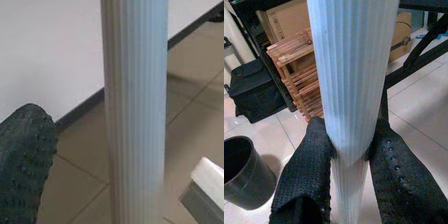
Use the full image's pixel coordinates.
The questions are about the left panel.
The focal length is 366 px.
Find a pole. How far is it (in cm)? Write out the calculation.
Pixel: (133, 61)
Opposite edges: (105, 97), (166, 97)
Span in the image = 166 − 105 = 61 px
Real span ≈ 1.6 cm
Distance from the camera = focal length × real span / span in the image = 366 × 1.6 / 61 = 9.6 cm
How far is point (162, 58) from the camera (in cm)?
9.2
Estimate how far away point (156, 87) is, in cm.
9.4
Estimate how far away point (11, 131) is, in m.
0.082
